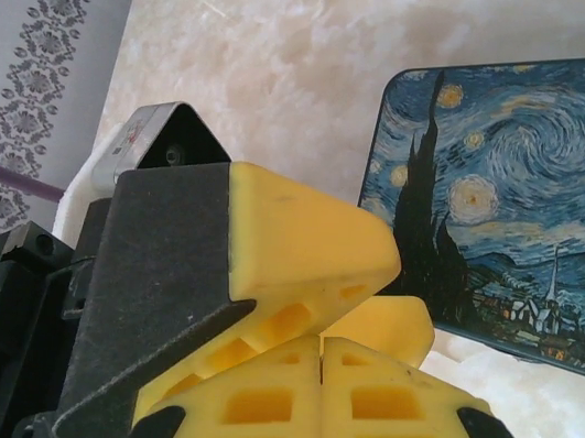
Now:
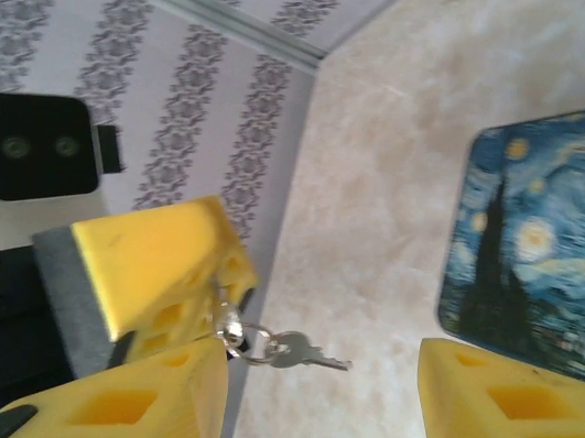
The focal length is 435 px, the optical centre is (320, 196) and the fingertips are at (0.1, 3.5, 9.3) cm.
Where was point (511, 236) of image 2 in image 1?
[443, 194]
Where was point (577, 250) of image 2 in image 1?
[524, 213]
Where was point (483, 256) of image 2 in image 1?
[403, 216]
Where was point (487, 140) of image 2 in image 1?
[408, 82]
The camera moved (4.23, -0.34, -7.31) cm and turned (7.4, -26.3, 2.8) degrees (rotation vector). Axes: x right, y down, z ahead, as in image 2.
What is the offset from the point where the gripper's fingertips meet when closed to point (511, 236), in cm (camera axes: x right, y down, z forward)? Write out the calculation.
Same point in image 1: (443, 194)
Lens distortion: small
With the camera's turn undone = (443, 194) rotated by (-7.4, 26.3, -2.8) degrees = (717, 246)
Parallax in x = 717 - 511 = 206 px
Pixels from centre = 717 - 320 = 397 px
Depth = (focal length * move right - pixels from centre * move ahead) / parallax = (435 * 4.23 - 397 * (-7.31)) / 206 = (1840.05 - (-2902.07)) / 206 = 4742.12 / 206 = 23.0 cm
Right of the camera = (x - centre x) * depth / focal length = (511 - 320) * 23.0 / 435 = 10.1 cm
Down from the camera = (y - centre y) * depth / focal length = (236 - 196) * 23.0 / 435 = 2.1 cm
From the fingertips = (right, down, depth) - fingertips = (10.1, 2.1, 23.0) - (0.1, 3.5, 9.3) = (10.0, -1.4, 13.7) cm
Would the fingertips close on that exact spot? no
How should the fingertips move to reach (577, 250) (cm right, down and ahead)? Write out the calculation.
Same point in image 1: (524, 213)
Lens distortion: small
With the camera's turn undone = (524, 213) rotated by (-7.4, 26.3, -2.8) degrees = (876, 271)
Parallax in x = 876 - 577 = 299 px
Pixels from centre = 876 - 320 = 556 px
Depth = (focal length * move right - pixels from centre * move ahead) / parallax = (435 * 4.23 - 556 * (-7.31)) / 299 = (1840.05 - (-4064.36)) / 299 = 5904.41 / 299 = 19.7 cm
Right of the camera: about 11.8 cm
Down from the camera: about 2.5 cm
From the fingertips = (right, down, depth) - fingertips = (11.8, 2.5, 19.7) - (0.1, 3.5, 9.3) = (11.7, -1.0, 10.4) cm
Would the fingertips close on that exact spot? no
